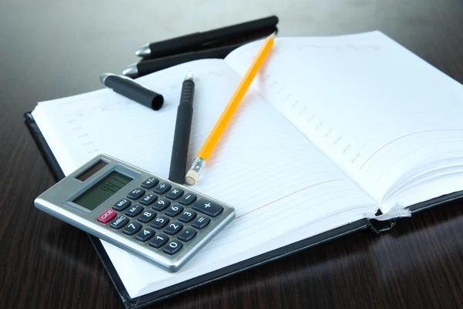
**Question:** What's the depth of the calculator in this frame? Measure in centimetres. Number only.
**Answer:** 55.4

**Question:** How much distance separates the camera from the point at x=359, y=83? Measure in centimetres. Number only.
**Answer:** 68.1

**Question:** Is the orange pencil further away from the camera than the black pen at pixel x=204, y=39?
**Answer:** no

**Question:** What's the depth to the second black pen at pixel x=182, y=131? Measure in centimetres. Number only.
**Answer:** 63.5

**Question:** Who is nearer to the camera, the point at x=259, y=202 or the black pen cap at pixel x=133, y=90?
**Answer:** point at x=259, y=202

**Question:** Is the lined notebook page at pixel x=230, y=174 more than 30 centimetres from where the picture was taken?
**Answer:** yes

**Question:** Calculate the distance from the orange pencil at pixel x=228, y=113 to the second black pen at pixel x=182, y=131. Measure in centimetres. Number only.
**Answer:** 4.5

**Question:** Please verify whether the lens is less than 50 centimetres from the point at x=107, y=83.
**Answer:** no

